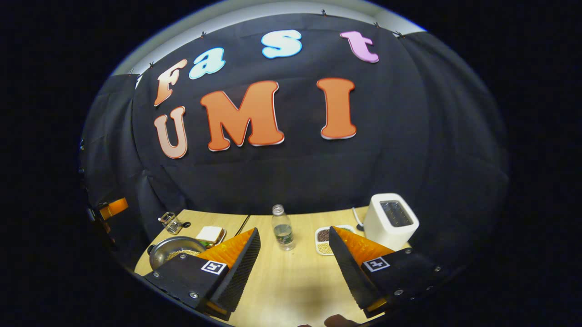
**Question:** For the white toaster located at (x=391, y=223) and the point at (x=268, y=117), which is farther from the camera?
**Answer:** I think the point at (x=268, y=117).

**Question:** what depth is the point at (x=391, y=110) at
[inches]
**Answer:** It's about 19.7 inches away.

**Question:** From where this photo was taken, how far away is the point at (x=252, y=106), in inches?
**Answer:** The camera is 20.3 inches from the point at (x=252, y=106).

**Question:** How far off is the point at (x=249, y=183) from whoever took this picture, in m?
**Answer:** Approximately 0.666 metres.

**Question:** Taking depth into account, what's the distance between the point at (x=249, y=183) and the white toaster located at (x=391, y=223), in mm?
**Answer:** That's roughly 600 millimetres.

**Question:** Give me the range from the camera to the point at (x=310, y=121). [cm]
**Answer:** 54.2 centimetres or so.

